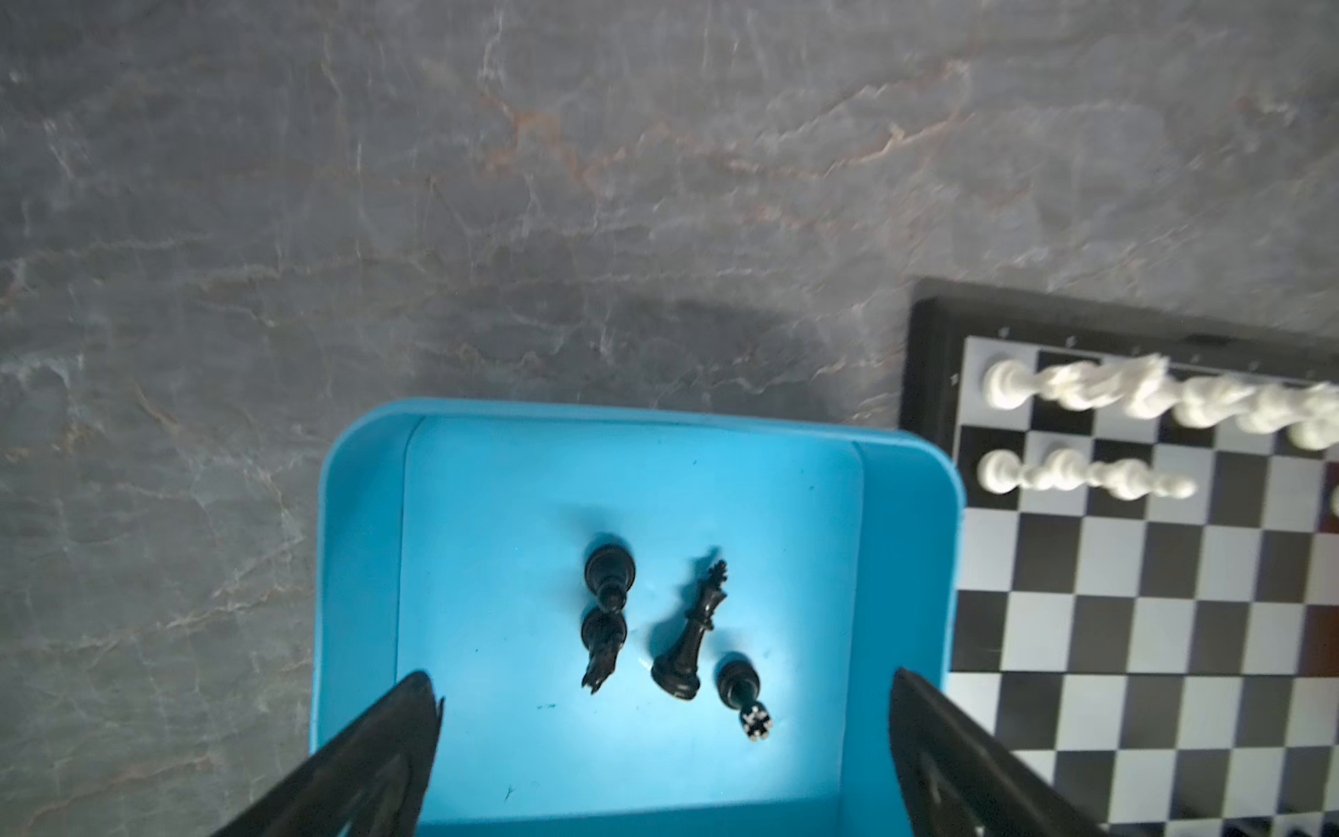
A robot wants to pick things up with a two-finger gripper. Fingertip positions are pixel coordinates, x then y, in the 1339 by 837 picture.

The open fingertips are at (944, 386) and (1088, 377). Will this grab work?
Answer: No

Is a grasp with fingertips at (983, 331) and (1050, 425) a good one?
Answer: Yes

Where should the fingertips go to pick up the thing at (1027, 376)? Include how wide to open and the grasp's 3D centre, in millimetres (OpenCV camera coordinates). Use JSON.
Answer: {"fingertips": [[1008, 334], [1022, 430]], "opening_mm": 36, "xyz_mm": [139, -16, 186]}

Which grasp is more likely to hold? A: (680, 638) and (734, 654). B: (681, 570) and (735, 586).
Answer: B

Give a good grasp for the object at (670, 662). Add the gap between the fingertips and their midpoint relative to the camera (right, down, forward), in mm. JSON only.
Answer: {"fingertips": [[653, 605], [735, 629]], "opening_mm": 35, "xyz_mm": [12, 72, 188]}

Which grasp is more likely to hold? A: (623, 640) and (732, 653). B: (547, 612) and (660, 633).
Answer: B

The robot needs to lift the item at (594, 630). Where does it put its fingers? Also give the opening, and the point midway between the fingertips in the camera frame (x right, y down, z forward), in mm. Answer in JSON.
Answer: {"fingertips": [[557, 597], [658, 605]], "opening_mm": 39, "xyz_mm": [-22, 63, 180]}

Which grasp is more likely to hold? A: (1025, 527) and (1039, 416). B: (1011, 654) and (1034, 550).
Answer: A

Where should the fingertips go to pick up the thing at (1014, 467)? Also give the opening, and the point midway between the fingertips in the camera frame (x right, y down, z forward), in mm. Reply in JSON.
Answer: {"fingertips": [[1031, 513], [1034, 422]], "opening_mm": 34, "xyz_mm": [148, 16, 188]}

